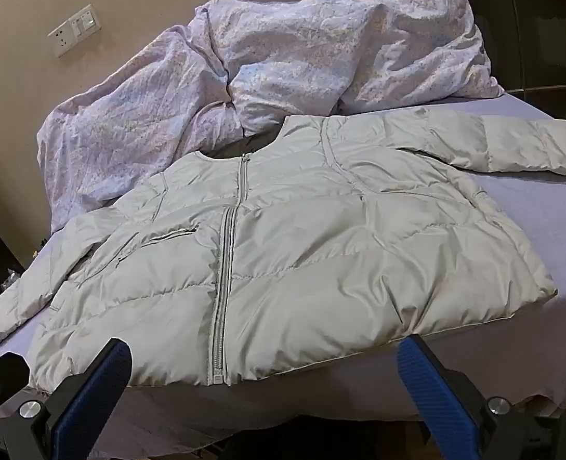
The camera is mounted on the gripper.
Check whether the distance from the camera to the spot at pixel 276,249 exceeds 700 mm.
no
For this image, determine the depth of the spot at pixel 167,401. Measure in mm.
253
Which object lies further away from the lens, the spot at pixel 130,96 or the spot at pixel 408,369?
spot at pixel 130,96
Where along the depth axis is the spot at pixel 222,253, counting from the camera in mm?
311
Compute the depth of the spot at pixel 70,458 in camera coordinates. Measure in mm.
54
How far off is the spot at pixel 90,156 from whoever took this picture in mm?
672
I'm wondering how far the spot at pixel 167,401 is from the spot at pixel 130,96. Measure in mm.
655
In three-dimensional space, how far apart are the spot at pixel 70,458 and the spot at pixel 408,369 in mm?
112
